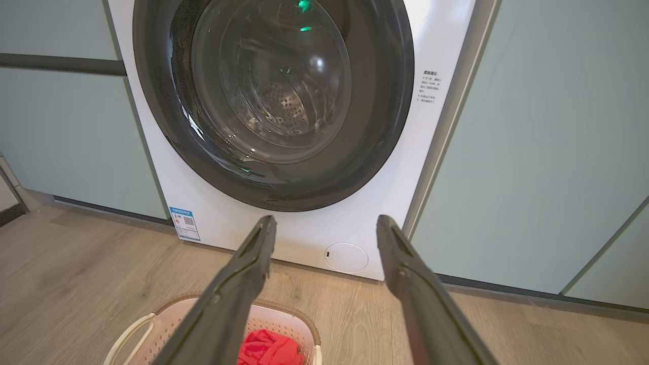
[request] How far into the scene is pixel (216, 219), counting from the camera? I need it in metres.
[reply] 0.646 metres
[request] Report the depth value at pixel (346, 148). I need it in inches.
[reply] 18.0 inches
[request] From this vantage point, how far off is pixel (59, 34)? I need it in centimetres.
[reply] 47.0 centimetres
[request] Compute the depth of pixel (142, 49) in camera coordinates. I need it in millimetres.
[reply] 421 millimetres
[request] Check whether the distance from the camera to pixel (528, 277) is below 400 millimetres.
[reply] no
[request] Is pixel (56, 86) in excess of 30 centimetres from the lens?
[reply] yes
